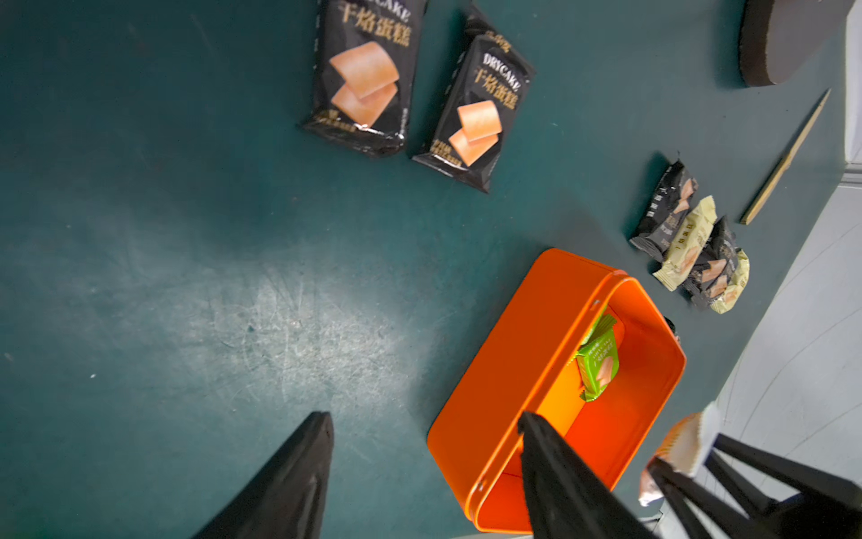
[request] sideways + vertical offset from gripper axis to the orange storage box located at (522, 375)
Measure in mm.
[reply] 61 millimeters right, 59 millimeters down
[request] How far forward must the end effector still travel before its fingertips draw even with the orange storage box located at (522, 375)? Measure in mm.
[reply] 79 millimeters
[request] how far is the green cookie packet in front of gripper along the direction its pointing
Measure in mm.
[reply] 147 millimeters
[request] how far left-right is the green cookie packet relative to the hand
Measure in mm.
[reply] 156 millimeters right
